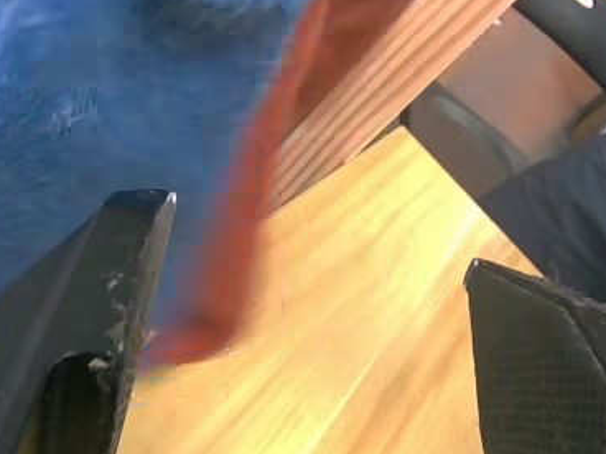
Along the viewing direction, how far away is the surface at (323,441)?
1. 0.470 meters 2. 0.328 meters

2

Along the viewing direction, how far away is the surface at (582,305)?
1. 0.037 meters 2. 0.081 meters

2

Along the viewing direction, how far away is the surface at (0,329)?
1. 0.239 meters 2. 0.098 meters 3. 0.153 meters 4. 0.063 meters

4

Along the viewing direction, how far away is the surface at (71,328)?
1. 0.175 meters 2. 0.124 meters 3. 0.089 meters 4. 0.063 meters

4

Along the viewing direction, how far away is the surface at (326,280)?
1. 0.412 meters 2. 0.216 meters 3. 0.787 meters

1

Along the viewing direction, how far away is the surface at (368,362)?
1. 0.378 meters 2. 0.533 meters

1

